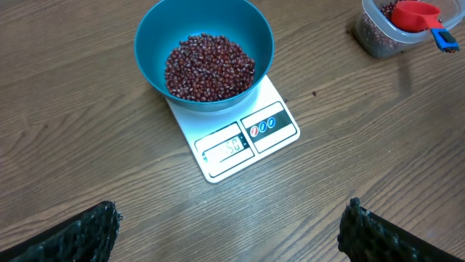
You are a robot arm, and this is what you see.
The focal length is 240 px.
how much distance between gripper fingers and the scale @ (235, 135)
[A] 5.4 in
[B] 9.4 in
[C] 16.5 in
B
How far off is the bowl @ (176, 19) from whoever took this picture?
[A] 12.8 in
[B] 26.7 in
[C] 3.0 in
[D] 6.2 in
A
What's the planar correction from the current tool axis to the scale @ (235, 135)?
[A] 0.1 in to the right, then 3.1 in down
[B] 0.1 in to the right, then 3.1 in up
A
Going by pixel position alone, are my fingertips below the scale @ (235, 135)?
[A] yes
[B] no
A
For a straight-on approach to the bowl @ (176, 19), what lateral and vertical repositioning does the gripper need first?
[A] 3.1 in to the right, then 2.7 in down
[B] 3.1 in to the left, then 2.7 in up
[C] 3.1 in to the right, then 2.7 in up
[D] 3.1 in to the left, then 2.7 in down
B
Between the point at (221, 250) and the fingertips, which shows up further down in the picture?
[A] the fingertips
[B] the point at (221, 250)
B
